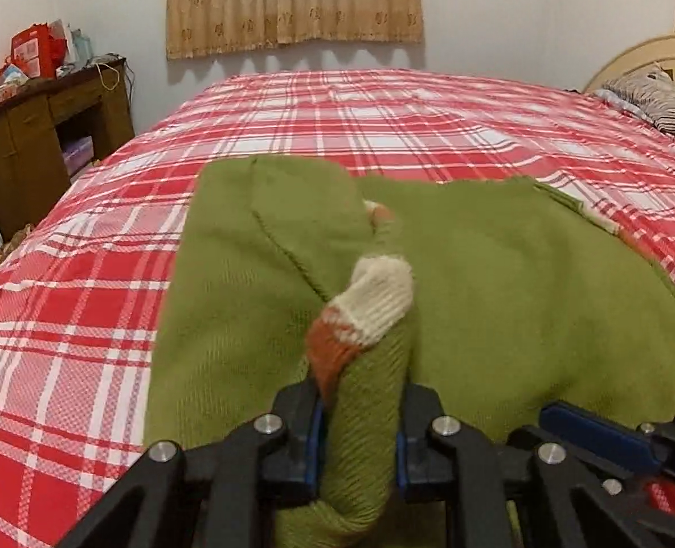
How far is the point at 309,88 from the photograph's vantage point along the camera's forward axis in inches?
28.93

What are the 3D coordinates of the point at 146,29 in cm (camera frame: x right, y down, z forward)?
(-112.4, -138.9, 141.6)

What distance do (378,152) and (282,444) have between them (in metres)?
0.350

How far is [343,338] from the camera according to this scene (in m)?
0.098

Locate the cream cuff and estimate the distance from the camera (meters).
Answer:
[379, 301], 0.104 meters

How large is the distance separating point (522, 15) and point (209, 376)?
95.36 inches

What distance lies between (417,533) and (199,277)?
144mm

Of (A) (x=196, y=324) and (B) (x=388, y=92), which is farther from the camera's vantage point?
(B) (x=388, y=92)

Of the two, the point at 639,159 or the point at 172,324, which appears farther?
the point at 639,159

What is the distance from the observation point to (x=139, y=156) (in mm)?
398

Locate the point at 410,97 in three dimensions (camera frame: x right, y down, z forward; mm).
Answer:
(147, -364, 642)

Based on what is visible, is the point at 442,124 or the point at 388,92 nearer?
the point at 442,124

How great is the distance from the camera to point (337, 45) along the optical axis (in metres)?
1.641

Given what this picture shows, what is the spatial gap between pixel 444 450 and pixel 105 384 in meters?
0.144

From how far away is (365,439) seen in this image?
0.270 ft

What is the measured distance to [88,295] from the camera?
172mm

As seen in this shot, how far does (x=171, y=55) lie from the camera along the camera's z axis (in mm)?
1515

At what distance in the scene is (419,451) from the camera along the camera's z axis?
7.4 cm
